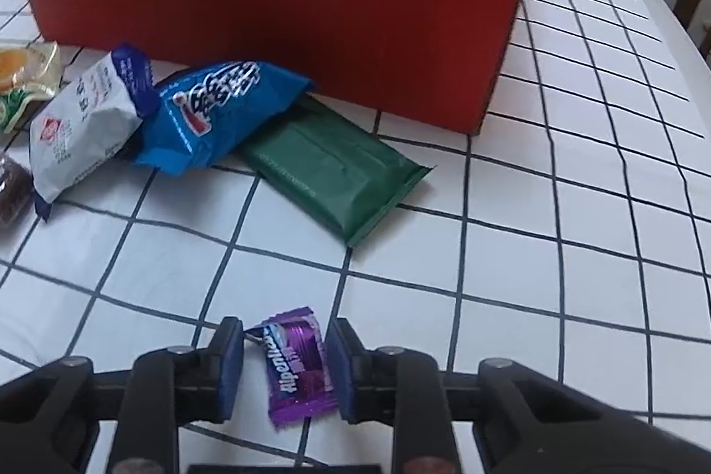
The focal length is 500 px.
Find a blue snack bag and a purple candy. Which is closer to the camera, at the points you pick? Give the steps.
Blue snack bag: at (213, 107), depth ≈ 20.4 cm
Purple candy: at (298, 377), depth ≈ 15.5 cm
Compare the depths: 15.5 < 20.4
Closer to the camera: purple candy
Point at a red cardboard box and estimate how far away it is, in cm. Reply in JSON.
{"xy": [394, 10], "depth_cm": 19.6}
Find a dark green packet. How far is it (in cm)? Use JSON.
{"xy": [346, 179], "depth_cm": 21.1}
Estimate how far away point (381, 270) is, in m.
0.20
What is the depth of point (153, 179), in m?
0.23
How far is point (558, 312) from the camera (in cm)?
18.4
